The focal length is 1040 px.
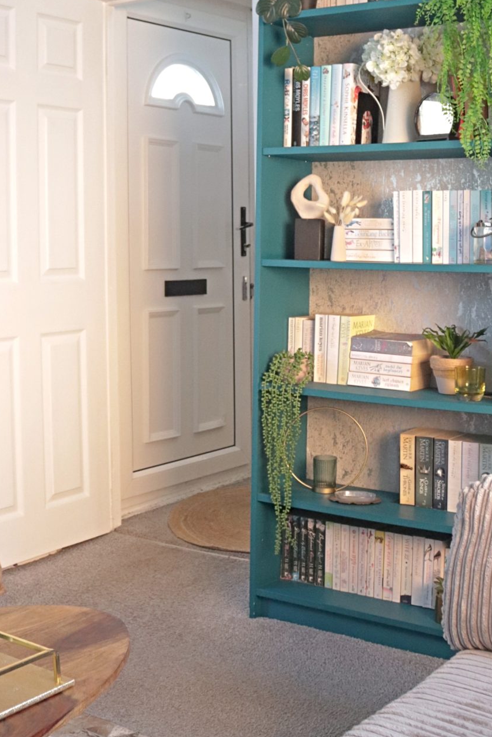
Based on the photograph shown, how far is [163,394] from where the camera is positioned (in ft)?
16.7

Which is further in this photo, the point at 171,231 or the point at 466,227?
the point at 171,231

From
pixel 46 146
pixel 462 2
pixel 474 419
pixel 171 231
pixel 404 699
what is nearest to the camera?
pixel 404 699

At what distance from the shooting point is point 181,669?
3203mm

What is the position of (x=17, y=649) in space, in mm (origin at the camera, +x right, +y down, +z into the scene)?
(-438, 538, 2076)

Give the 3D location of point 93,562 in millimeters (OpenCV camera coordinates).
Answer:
(-600, 761, 4214)

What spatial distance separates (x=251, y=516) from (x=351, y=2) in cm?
176

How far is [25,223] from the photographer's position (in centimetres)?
411

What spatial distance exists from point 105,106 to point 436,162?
165cm

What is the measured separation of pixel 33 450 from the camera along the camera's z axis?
4212 millimetres

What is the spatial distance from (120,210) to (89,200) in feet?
1.13

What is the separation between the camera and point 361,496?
11.5ft

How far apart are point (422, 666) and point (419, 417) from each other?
0.82m

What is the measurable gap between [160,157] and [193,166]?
0.79 feet

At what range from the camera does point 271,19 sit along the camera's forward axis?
3339 millimetres

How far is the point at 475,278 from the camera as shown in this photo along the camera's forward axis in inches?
133

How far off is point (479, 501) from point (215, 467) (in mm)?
3437

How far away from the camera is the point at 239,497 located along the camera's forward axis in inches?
201

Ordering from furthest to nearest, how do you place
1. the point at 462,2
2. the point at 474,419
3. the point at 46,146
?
the point at 46,146, the point at 474,419, the point at 462,2

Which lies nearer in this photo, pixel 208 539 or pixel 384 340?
pixel 384 340

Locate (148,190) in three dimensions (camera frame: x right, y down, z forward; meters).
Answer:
(-0.46, -0.84, 4.89)

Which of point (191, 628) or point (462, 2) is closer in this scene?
point (462, 2)

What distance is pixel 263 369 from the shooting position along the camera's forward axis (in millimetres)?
3536
